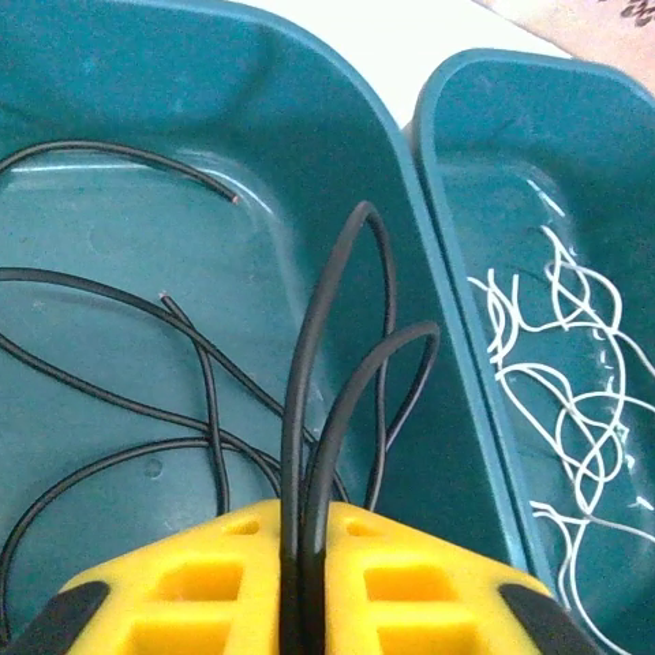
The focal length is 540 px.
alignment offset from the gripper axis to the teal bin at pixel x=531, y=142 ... 4.4 inches to the right, then 1.6 inches up
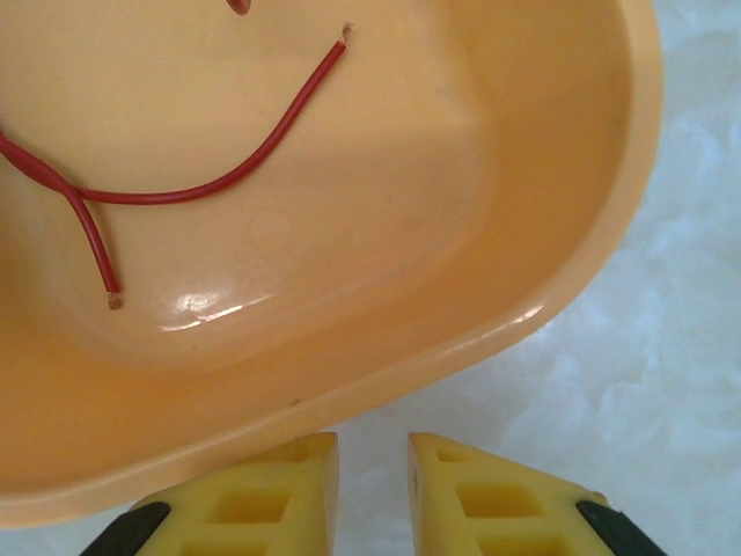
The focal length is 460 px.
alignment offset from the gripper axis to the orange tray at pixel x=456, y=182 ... 1.0 inches to the right, then 1.6 inches up
